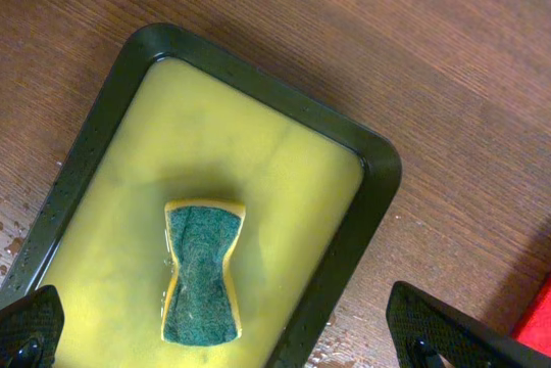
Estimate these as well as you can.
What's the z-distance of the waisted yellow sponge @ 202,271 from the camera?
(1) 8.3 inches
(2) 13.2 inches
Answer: (1) 8.3 inches
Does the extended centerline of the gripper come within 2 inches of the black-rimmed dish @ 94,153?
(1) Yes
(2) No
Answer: (2) No
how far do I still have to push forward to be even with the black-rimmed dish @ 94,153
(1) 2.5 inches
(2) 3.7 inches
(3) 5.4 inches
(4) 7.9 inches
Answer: (3) 5.4 inches
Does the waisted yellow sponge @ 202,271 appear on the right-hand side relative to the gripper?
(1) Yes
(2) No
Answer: (2) No
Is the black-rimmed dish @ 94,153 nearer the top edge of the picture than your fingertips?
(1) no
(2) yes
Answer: (2) yes
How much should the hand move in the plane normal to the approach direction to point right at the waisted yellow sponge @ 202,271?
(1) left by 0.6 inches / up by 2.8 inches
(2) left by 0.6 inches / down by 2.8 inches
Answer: (2) left by 0.6 inches / down by 2.8 inches
